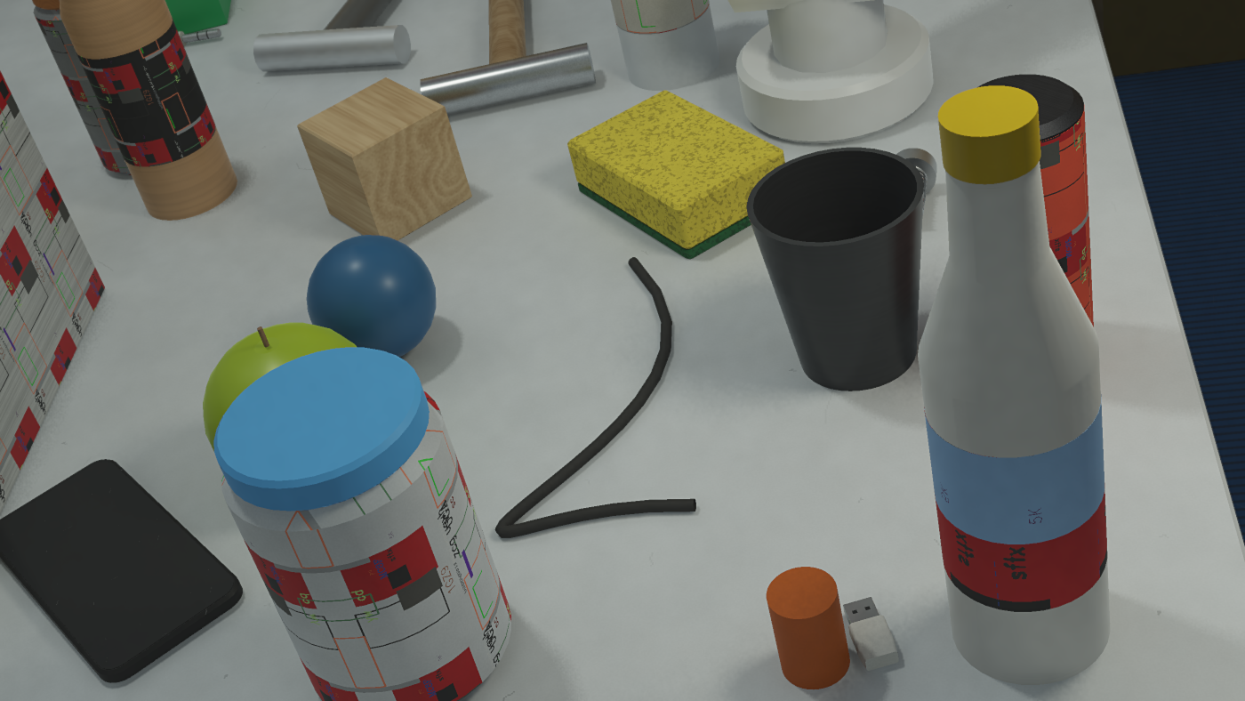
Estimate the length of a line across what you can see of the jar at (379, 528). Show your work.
Real span ≈ 8.5 cm
Endpoints: (258, 571), (470, 496)
Span in the image = sqrt((470 - 258)^2 + (571 - 496)^2) = 225 px
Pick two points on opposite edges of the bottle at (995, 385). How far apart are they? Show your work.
Real span ≈ 5.8 cm
Endpoints: (922, 389), (1099, 381)
Span in the image = sqrt((1099 - 922)^2 + (389 - 381)^2) = 177 px
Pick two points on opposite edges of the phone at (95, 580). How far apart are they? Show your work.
Real span ≈ 7.2 cm
Endpoints: (51, 618), (172, 516)
Span in the image = sqrt((172 - 51)^2 + (618 - 516)^2) = 158 px
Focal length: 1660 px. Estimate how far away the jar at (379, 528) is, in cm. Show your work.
Distance = focal length * real span / span in the image = 1660 * 8.5 / 225 = 62.7 cm
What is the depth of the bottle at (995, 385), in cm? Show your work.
Distance = focal length * real span / span in the image = 1660 * 5.8 / 177 = 54.4 cm
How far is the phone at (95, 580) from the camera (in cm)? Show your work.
Distance = focal length * real span / span in the image = 1660 * 7.2 / 158 = 75.6 cm
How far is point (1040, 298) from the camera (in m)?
0.53
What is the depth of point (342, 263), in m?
0.83
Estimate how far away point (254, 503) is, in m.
0.60
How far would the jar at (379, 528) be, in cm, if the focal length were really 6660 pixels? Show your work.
Distance = focal length * real span / span in the image = 6660 * 8.5 / 225 = 251.6 cm
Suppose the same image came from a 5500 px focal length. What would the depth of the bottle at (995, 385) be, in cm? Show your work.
Distance = focal length * real span / span in the image = 5500 * 5.8 / 177 = 180.2 cm
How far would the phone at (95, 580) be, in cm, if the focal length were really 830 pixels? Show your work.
Distance = focal length * real span / span in the image = 830 * 7.2 / 158 = 37.8 cm
